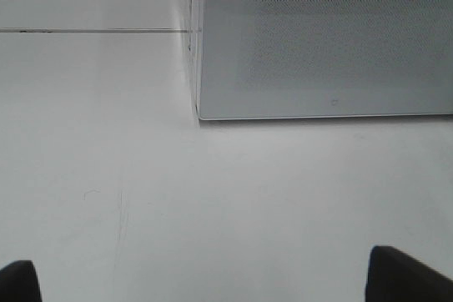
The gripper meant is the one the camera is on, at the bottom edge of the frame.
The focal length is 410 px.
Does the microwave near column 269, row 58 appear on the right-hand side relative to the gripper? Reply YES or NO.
YES.
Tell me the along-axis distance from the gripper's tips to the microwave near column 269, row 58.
37.8 centimetres.
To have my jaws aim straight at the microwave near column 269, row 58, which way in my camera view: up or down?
Up.
